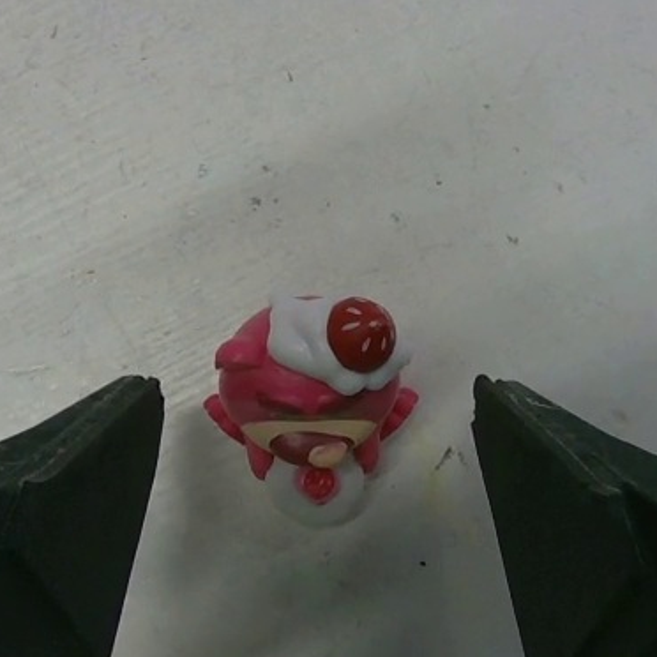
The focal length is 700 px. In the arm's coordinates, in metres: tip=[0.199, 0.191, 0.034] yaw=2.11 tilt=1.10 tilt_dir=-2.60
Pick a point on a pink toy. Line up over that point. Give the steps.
Pink toy: pixel (313, 398)
Where the gripper would land: (309, 364)
Gap right in the image ≈ 0.002 m
Gap up in the image ≈ -0.008 m
Image right, in the arm's axes = (cos(yaw), sin(yaw)) = (cos(2.11), sin(2.11)) = (-0.513, 0.858)
Image up, in the arm's axes = (-sin(yaw), cos(yaw)) = (-0.858, -0.513)
Move = gap right * image right + gap up * image up = 0.002 * (-0.513, 0.858) + (-0.008) * (-0.858, -0.513) = (0.006, 0.006) m
Goal = tip + move = (0.199, 0.191) + (0.006, 0.006) = (0.205, 0.197) m
Distance to move = sqrt(0.006^2 + 0.006^2) = 0.008 m
Lined up to begin with (within 0.02 m)? 0.008 < 0.02, so yes
